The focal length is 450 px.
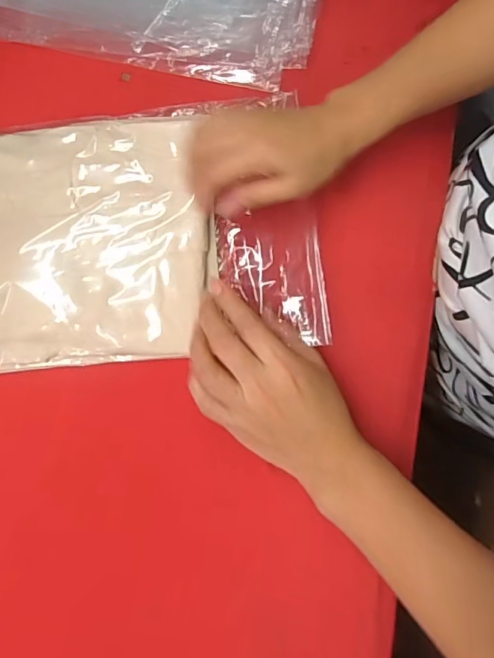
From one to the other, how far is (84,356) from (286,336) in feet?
0.54

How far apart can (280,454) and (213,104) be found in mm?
295

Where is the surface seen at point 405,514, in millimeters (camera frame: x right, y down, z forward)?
(100, 103, 332)

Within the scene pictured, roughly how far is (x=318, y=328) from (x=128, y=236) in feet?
0.56

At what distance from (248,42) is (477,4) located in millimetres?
202

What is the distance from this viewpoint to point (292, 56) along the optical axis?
36.1 centimetres

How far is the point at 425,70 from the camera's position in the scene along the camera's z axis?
0.28 m

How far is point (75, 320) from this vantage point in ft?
1.22

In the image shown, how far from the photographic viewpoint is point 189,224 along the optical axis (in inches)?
14.58

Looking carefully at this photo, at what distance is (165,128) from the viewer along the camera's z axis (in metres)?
0.37

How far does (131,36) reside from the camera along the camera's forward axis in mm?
369

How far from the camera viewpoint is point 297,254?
1.218 feet

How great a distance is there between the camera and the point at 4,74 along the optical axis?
39.4 cm

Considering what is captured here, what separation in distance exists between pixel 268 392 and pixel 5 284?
0.708 feet

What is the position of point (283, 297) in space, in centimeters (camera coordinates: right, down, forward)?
(2.9, -3.3, 37.3)

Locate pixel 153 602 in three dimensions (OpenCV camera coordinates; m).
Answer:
(-0.077, 0.207, 0.474)

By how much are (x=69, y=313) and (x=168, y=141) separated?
0.16 meters

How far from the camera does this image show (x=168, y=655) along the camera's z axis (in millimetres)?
466
